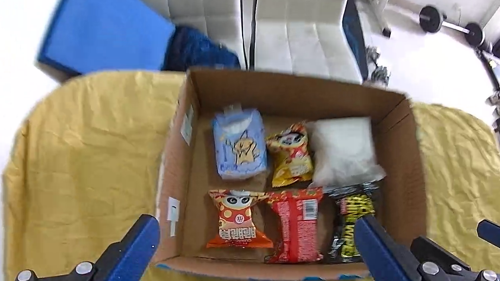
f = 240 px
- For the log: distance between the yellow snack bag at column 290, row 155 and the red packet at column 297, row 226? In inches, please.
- 3.8 inches.
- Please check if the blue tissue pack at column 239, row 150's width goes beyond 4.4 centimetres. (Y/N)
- Y.
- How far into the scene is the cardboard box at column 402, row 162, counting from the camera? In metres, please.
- 0.318 metres.
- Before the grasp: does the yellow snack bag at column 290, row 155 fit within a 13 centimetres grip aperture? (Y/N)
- Y.
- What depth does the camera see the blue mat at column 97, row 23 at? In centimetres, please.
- 43.5 centimetres.
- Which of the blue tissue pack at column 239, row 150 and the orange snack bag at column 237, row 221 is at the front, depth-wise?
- The orange snack bag.
